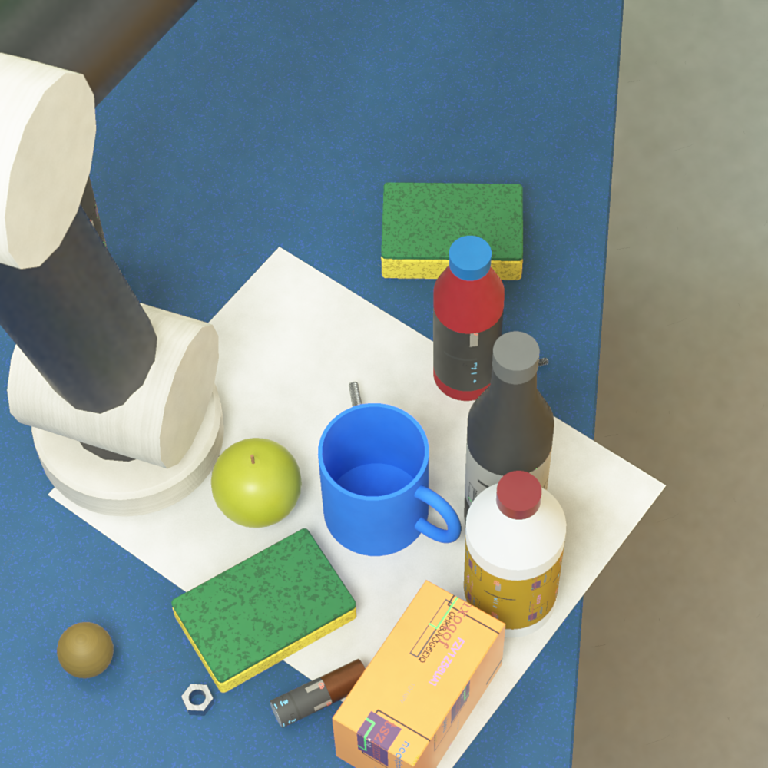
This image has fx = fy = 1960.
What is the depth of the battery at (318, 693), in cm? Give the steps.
Actual span ≈ 6.7 cm
Edges: (275, 714), (362, 673)
Apparent span = √((362 − 275)² + (714 − 673)²) = 96 px
Distance from the camera = focal length × actual span ÷ apparent span = 1960 × 6.7 ÷ 96 = 136.8 cm
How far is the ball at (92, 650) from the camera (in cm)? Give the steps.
Actual span ≈ 3.9 cm
Edges: (57, 650), (113, 650)
Apparent span = 113 − 57 = 56 px
Distance from the camera = focal length × actual span ÷ apparent span = 1960 × 3.9 ÷ 56 = 136.5 cm
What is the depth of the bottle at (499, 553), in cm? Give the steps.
Actual span ≈ 6.7 cm
Edges: (464, 551), (562, 557)
Apparent span = √((562 − 464)² + (557 − 551)²) = 98 px
Distance from the camera = focal length × actual span ÷ apparent span = 1960 × 6.7 ÷ 98 = 134.0 cm
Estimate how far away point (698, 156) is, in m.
2.66
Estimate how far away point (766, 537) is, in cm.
236.6
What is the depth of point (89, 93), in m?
1.06
